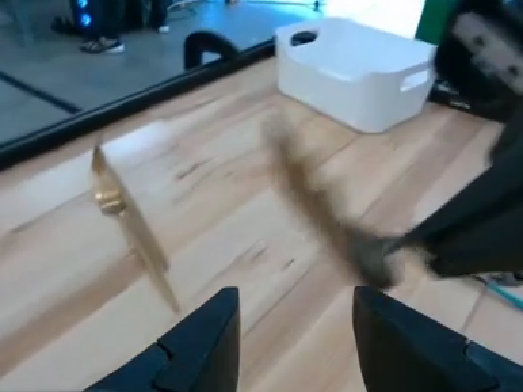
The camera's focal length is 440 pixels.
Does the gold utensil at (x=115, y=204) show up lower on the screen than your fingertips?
no
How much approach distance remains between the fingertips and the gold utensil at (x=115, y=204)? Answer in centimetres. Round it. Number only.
31
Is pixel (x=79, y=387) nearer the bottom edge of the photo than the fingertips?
yes
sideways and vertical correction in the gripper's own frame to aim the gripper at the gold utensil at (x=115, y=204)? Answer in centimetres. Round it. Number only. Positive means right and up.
(-15, -7)
